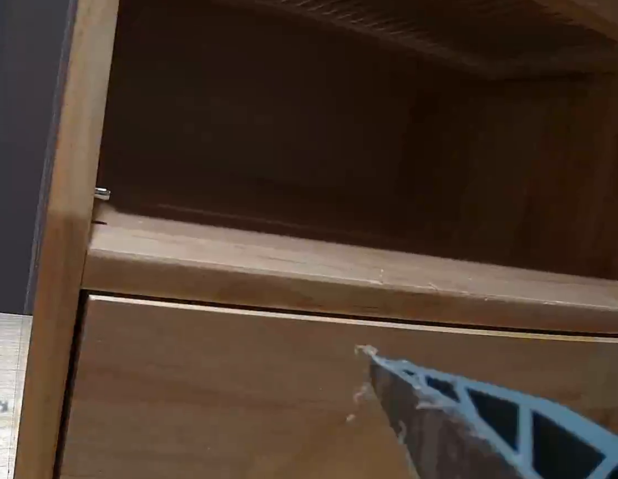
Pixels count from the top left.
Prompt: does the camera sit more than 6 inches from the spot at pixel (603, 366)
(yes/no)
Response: Yes

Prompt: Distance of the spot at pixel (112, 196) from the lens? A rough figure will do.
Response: In this image, the depth of the spot at pixel (112, 196) is roughly 10 inches.

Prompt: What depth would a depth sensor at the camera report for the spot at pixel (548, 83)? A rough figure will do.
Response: The depth of the spot at pixel (548, 83) is 19 inches.

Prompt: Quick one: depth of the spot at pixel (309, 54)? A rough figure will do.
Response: Looking through the camera, the spot at pixel (309, 54) is about 22 inches away.

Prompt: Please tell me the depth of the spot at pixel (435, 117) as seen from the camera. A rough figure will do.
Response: From the lens, the spot at pixel (435, 117) is about 23 inches away.

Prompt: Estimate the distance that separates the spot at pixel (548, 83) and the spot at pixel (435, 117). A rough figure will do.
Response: The distance of the spot at pixel (548, 83) from the spot at pixel (435, 117) is about 6 inches.

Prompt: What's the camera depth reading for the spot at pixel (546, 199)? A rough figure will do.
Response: The spot at pixel (546, 199) sits 18 inches from the camera.

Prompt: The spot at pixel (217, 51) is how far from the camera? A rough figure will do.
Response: The camera's distance to the spot at pixel (217, 51) comes out to 20 inches.

